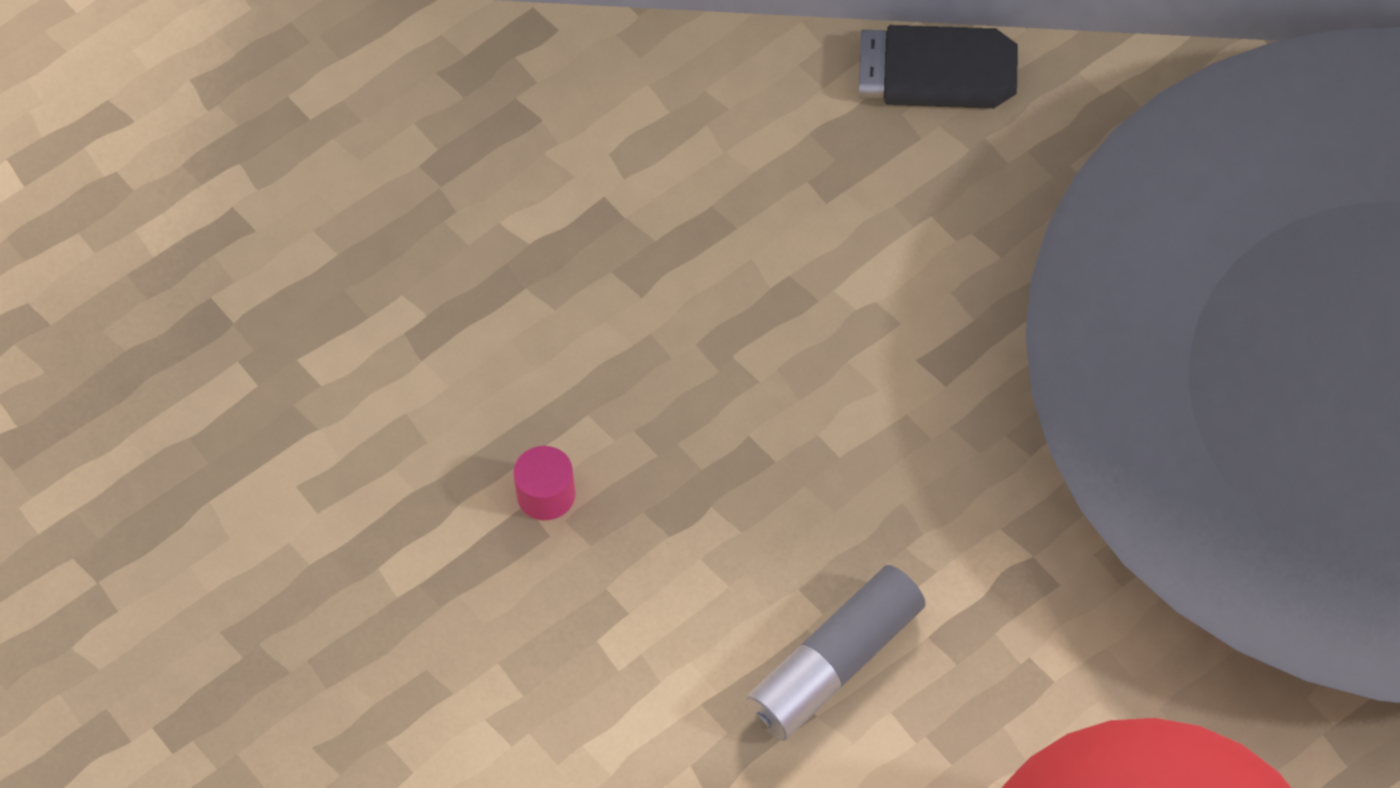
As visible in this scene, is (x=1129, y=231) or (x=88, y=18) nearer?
(x=1129, y=231)

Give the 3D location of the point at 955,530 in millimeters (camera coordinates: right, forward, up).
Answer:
(64, 819, -34)

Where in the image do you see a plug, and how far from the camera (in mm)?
[938,66], 882 mm

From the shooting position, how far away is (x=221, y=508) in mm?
827

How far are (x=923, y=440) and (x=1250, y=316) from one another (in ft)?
0.30

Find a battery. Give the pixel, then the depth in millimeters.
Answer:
[835,652], 787 millimeters

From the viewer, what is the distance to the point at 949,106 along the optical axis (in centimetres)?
88.2

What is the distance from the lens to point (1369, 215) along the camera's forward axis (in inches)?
33.83

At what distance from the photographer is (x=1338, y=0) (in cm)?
87.7

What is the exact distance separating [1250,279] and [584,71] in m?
0.19

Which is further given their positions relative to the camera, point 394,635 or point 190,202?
point 190,202

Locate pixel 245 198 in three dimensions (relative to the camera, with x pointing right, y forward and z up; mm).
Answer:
(-122, 875, 53)

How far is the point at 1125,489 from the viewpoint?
31.66 inches

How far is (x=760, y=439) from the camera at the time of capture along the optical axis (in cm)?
83.4

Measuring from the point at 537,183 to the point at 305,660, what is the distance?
0.498ft

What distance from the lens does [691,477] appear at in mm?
828

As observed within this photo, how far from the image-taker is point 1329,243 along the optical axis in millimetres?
855

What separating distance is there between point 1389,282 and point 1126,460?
0.09 metres
